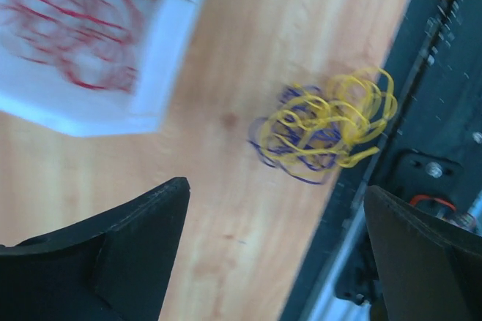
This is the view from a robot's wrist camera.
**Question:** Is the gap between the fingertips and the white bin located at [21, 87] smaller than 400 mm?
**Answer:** Yep

